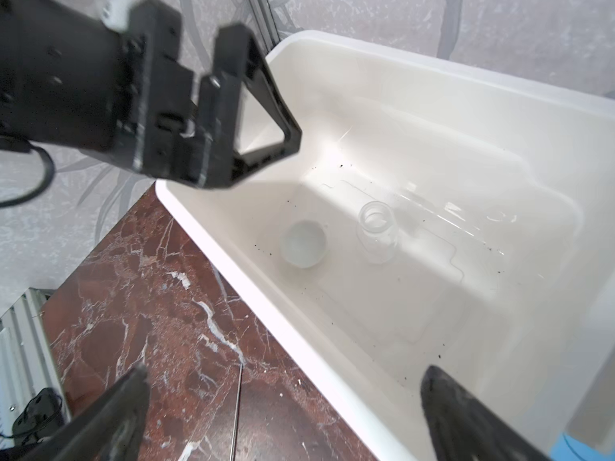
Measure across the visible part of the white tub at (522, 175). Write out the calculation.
Real size: about 25.3 cm
Opposite edges: (362, 438), (451, 62)
Apparent size = sqrt((451 - 362)^2 + (438 - 62)^2) = 386 px
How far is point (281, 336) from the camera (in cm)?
17.2
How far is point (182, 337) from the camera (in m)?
0.39
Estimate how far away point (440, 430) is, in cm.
8.2
